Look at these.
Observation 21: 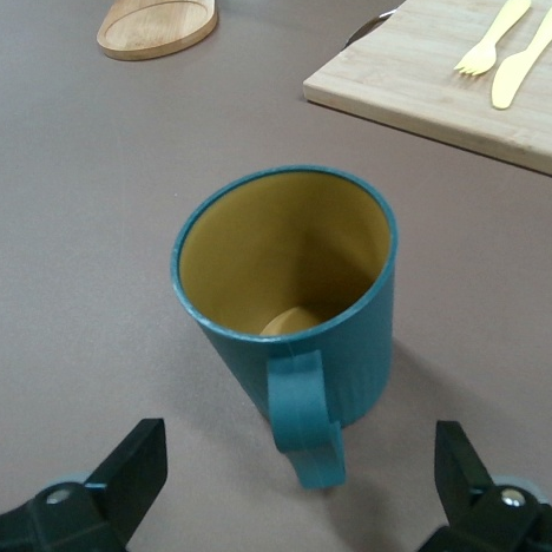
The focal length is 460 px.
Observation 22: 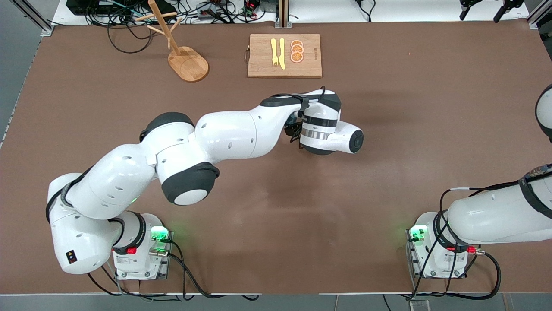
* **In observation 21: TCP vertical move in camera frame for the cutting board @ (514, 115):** up
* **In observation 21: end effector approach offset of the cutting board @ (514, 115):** 17.6 centimetres
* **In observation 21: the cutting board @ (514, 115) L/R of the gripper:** right
